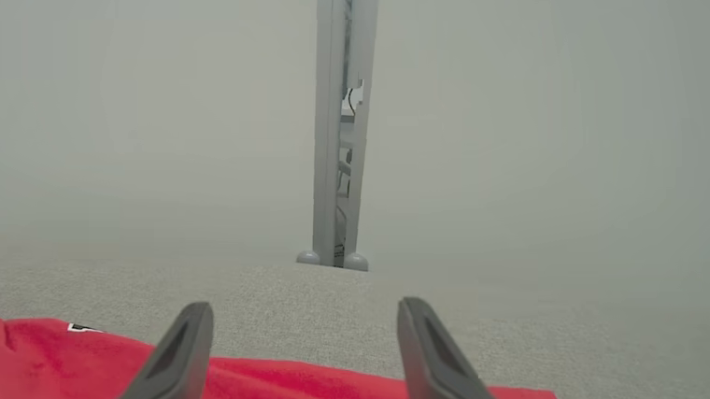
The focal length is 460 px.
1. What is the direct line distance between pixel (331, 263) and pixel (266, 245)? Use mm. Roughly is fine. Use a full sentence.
Measured point to point, pixel (331, 263) and pixel (266, 245) are 104 millimeters apart.
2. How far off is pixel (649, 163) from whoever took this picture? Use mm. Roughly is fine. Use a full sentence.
Looking through the camera, pixel (649, 163) is about 618 millimeters away.
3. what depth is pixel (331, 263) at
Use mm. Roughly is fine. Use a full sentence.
The camera's distance to pixel (331, 263) comes out to 709 millimeters.
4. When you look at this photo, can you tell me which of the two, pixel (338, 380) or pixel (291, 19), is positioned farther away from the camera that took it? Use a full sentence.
Measured from the camera, the farther of pixel (338, 380) and pixel (291, 19) is pixel (291, 19).
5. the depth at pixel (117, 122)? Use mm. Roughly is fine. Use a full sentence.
The depth of pixel (117, 122) is 665 millimeters.
